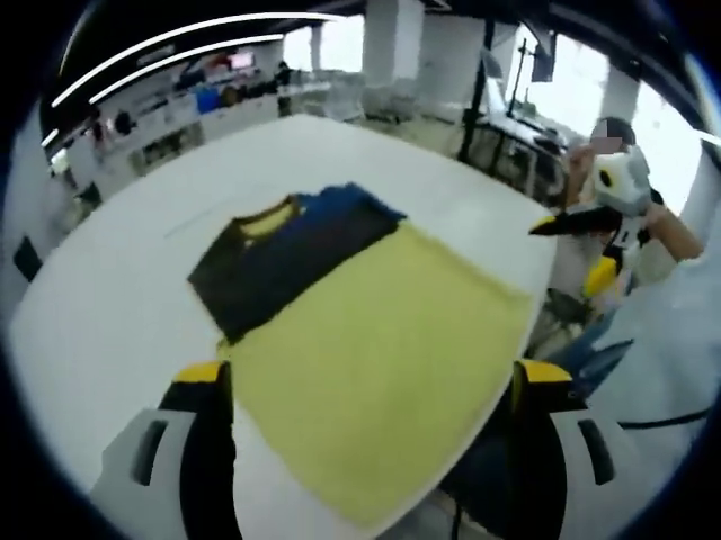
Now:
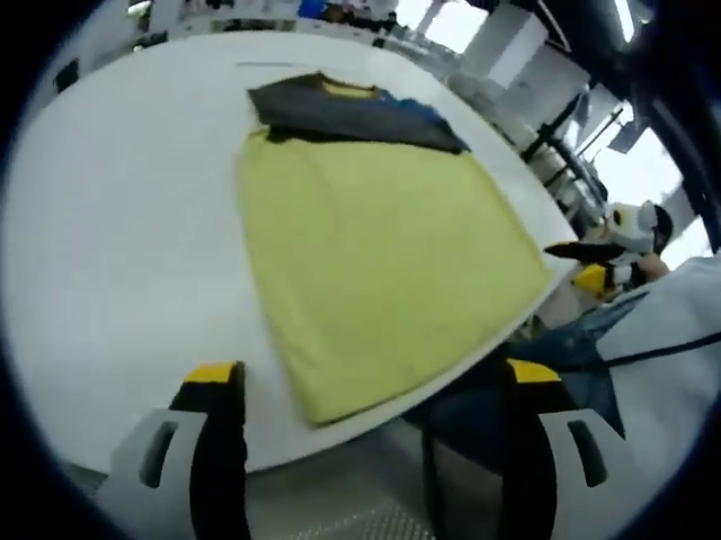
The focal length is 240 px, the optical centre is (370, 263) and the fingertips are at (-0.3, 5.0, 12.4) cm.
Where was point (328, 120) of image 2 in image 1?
[265, 287]
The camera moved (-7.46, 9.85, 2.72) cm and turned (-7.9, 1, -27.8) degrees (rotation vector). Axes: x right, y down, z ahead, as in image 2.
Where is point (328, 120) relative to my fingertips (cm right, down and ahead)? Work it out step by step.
In image 1: (265, 287)
Lens distortion: too large to triangulate
Depth ≈ 24.9 cm
Right of the camera ≈ -5.0 cm
Down from the camera ≈ -17.2 cm
From the fingertips = (right, down, depth) - fingertips = (-5.0, -17.2, 24.9) - (-0.3, 5.0, 12.4) = (-4.7, -22.2, 12.5) cm
Is that point where the fingertips would close? no
